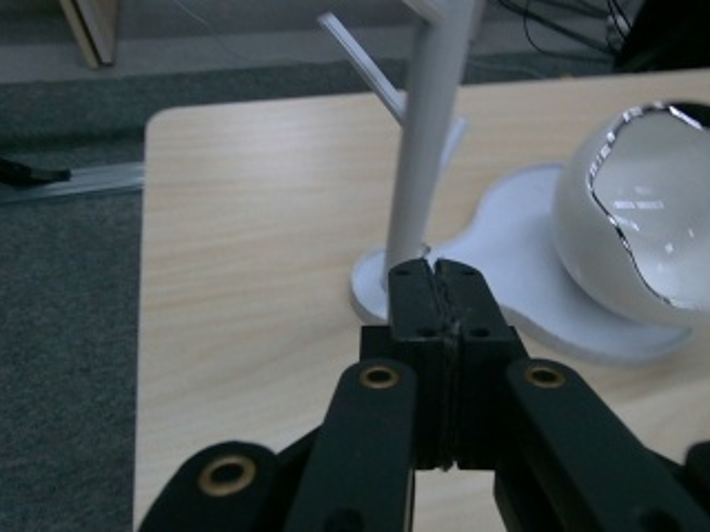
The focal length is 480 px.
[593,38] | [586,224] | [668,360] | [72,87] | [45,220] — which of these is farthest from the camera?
[593,38]

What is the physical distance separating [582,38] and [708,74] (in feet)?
4.710

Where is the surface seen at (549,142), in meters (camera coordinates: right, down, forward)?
(0.173, -0.110, 0.415)

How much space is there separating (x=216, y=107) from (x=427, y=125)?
27.9 centimetres

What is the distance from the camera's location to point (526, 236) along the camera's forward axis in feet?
1.083

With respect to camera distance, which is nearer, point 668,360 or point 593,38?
point 668,360

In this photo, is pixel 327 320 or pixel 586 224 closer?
pixel 586 224

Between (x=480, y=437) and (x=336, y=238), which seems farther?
(x=336, y=238)

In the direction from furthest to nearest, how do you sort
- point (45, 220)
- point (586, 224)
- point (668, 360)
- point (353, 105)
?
point (45, 220), point (353, 105), point (668, 360), point (586, 224)

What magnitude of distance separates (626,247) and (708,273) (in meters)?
0.090

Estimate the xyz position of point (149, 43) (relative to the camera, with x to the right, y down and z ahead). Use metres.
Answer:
(-0.642, -0.702, 1.562)

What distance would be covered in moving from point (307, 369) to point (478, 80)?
148.1 centimetres

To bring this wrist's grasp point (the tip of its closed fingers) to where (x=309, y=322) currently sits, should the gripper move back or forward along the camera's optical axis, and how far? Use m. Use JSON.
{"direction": "forward", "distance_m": 0.188}

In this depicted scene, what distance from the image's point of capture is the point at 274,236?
1.111 ft

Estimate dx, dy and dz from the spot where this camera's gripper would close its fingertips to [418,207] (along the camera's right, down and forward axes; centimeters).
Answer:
(1.2, -3.6, 11.8)

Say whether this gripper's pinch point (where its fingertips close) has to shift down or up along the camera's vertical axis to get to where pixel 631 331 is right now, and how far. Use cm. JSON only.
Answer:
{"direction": "down", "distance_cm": 3.4}

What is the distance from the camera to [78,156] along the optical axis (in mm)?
1258

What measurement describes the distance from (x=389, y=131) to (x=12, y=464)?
0.864 meters

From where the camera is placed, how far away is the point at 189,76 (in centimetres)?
147.6

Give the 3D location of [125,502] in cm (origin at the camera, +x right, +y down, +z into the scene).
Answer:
(-37.4, 38.7, 81.4)

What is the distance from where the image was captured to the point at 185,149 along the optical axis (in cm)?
38.4

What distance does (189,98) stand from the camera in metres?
1.417

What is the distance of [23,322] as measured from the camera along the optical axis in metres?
0.991

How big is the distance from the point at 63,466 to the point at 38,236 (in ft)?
1.722

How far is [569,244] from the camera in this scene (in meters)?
0.273

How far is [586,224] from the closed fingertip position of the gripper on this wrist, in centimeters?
18.2

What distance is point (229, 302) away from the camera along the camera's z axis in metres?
0.306
